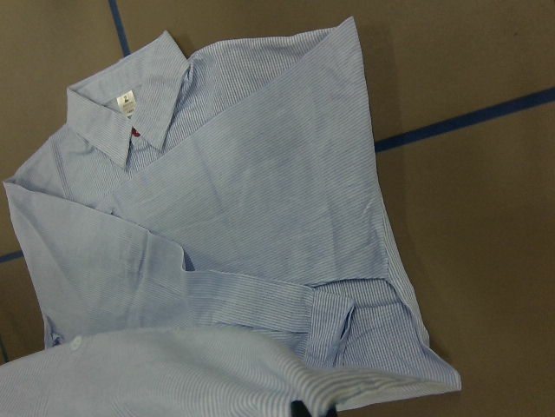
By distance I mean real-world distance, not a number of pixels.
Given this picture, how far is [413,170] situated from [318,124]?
0.309ft

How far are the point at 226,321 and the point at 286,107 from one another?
0.740ft

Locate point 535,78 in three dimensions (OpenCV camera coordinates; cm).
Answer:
(19.5, -9.7, 30.3)

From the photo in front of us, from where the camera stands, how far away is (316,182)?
378 mm

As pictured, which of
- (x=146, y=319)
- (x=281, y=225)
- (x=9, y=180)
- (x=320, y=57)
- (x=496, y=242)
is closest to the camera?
(x=496, y=242)

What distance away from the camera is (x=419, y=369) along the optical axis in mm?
362

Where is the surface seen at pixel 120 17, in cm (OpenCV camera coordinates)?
(-17.8, -21.3, 45.0)

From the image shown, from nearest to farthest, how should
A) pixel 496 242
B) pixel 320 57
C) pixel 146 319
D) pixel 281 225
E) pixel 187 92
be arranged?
1. pixel 496 242
2. pixel 320 57
3. pixel 281 225
4. pixel 187 92
5. pixel 146 319

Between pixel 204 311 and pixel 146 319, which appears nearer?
pixel 204 311

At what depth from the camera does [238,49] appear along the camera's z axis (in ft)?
1.294

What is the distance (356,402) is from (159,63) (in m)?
0.387

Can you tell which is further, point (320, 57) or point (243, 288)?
point (243, 288)

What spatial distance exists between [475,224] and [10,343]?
663 millimetres

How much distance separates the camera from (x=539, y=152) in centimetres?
30.8

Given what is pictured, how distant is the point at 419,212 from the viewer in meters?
0.348

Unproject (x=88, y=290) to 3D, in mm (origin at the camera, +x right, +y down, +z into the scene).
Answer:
(-247, 108, 522)

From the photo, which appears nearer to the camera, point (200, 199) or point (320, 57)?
point (320, 57)

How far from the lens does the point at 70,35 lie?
48.4 centimetres

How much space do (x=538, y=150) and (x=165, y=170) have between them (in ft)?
1.160

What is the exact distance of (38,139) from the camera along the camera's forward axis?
1.732 ft

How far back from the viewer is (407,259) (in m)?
0.357

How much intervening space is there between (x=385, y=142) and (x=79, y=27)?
1.269ft

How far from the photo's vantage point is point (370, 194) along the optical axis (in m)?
0.357
